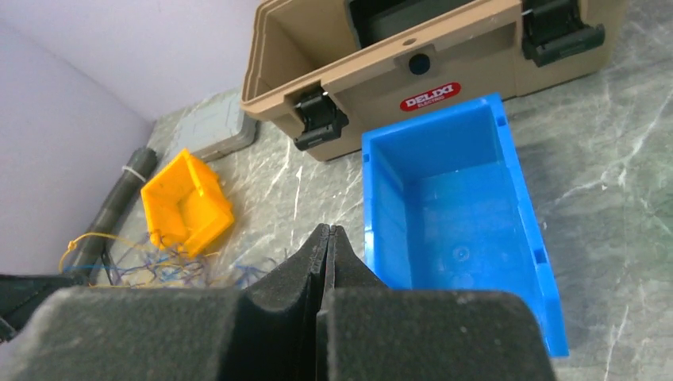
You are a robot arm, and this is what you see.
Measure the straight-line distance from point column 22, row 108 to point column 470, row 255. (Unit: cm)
I get 89.8cm.
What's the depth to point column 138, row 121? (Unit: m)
Estimated at 0.930m.
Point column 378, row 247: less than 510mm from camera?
yes
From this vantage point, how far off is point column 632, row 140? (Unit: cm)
I'd estimate 37.2cm.
